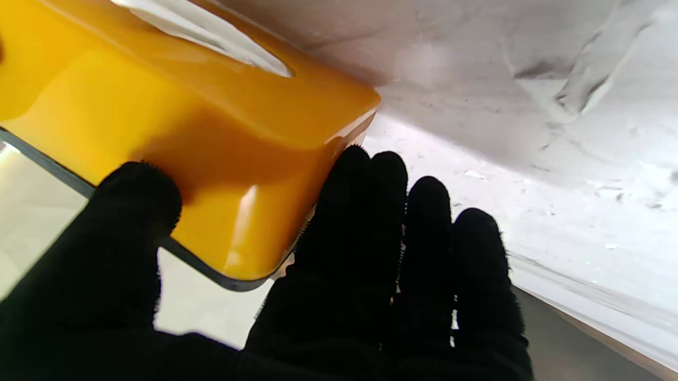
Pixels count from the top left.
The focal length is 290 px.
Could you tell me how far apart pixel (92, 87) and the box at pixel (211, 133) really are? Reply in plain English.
I'd say 4.5 centimeters.
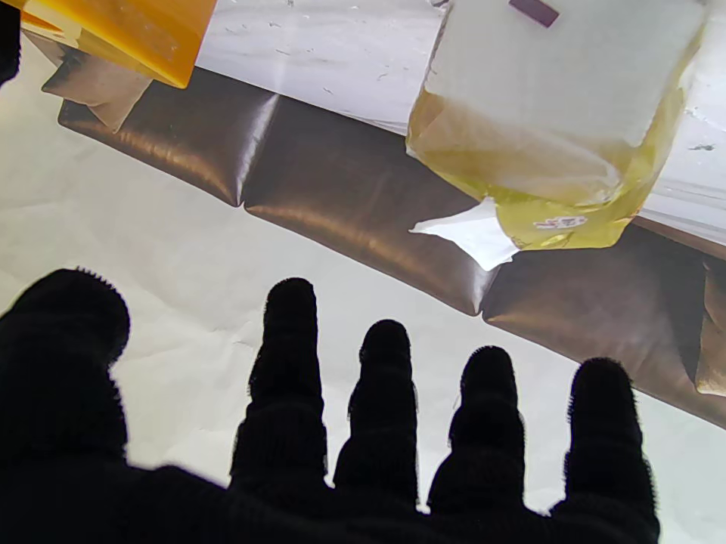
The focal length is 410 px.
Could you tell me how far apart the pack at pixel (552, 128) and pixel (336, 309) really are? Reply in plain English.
I'd say 47.8 centimeters.
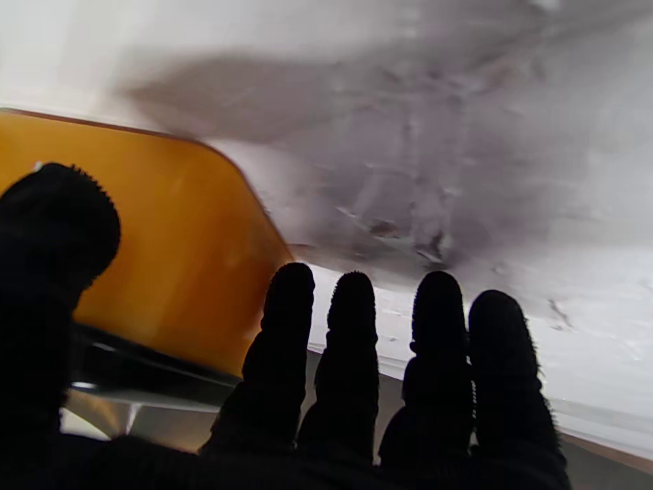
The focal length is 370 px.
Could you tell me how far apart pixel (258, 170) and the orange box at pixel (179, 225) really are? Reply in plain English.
I'd say 3.2 centimeters.
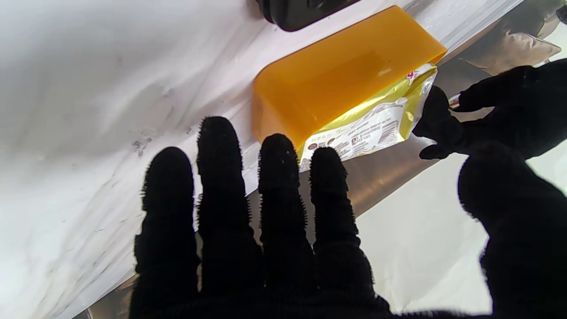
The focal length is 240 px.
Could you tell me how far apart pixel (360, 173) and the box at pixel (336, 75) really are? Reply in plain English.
I'd say 41.4 centimeters.
